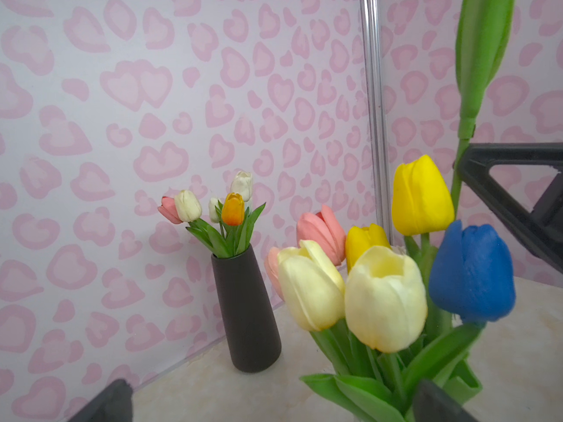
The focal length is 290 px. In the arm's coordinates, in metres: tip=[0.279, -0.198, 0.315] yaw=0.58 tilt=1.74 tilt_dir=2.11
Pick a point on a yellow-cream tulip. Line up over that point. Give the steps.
Yellow-cream tulip: pixel (385, 287)
Spot straight below the gripper: below the image
Offset right in the image ≈ 0.051 m
Offset up in the image ≈ 0.027 m
Image right, in the arm's axes = (cos(yaw), sin(yaw)) = (cos(0.58), sin(0.58)) = (0.836, 0.548)
Image up, in the arm's axes = (-sin(yaw), cos(yaw)) = (-0.548, 0.836)
Move = offset right · image right + offset up · image up = 0.051 · (0.836, 0.548) + 0.027 · (-0.548, 0.836) = (0.028, 0.051) m
New position = tip + move = (0.279, -0.198) + (0.028, 0.051) = (0.307, -0.147) m
Length of the move = √(0.028² + 0.051²) = 0.058 m
Lined up before the move (within 0.02 m)? 0.058 ≥ 0.02, so no
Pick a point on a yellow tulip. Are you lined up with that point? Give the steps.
Yellow tulip: pixel (423, 205)
Spot straight below the gripper: below the image
Offset right in the image ≈ 0.095 m
Offset up in the image ≈ 0.083 m
Image right, in the arm's axes = (cos(yaw), sin(yaw)) = (cos(0.58), sin(0.58)) = (0.836, 0.548)
Image up, in the arm's axes = (-sin(yaw), cos(yaw)) = (-0.548, 0.836)
Move = offset right · image right + offset up · image up = 0.095 · (0.836, 0.548) + 0.083 · (-0.548, 0.836) = (0.034, 0.121) m
New position = tip + move = (0.279, -0.198) + (0.034, 0.121) = (0.313, -0.077) m
Length of the move = √(0.034² + 0.121²) = 0.126 m
Lined up (within 0.02 m)? 0.126 ≥ 0.02, so no
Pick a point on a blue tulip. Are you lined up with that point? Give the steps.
Blue tulip: pixel (472, 274)
Spot straight below the gripper: below the image
Offset right in the image ≈ 0.095 m
Offset up in the image ≈ 0.042 m
Image right, in the arm's axes = (cos(yaw), sin(yaw)) = (cos(0.58), sin(0.58)) = (0.836, 0.548)
Image up, in the arm's axes = (-sin(yaw), cos(yaw)) = (-0.548, 0.836)
Move = offset right · image right + offset up · image up = 0.095 · (0.836, 0.548) + 0.042 · (-0.548, 0.836) = (0.056, 0.087) m
New position = tip + move = (0.279, -0.198) + (0.056, 0.087) = (0.335, -0.111) m
Length of the move = √(0.056² + 0.087²) = 0.103 m
Lined up (within 0.02 m)? 0.103 ≥ 0.02, so no
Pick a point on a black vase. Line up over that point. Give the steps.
Black vase: pixel (252, 335)
Spot straight below the gripper: below the image
Offset right in the image ≈ -0.064 m
Offset up in the image ≈ 0.356 m
Image right, in the arm's axes = (cos(yaw), sin(yaw)) = (cos(0.58), sin(0.58)) = (0.836, 0.548)
Image up, in the arm's axes = (-sin(yaw), cos(yaw)) = (-0.548, 0.836)
Move = offset right · image right + offset up · image up = -0.064 · (0.836, 0.548) + 0.356 · (-0.548, 0.836) = (-0.249, 0.263) m
New position = tip + move = (0.279, -0.198) + (-0.249, 0.263) = (0.030, 0.065) m
Length of the move = √((-0.249)² + 0.263²) = 0.362 m
Lined up before the move (within 0.02 m)? 0.362 ≥ 0.02, so no
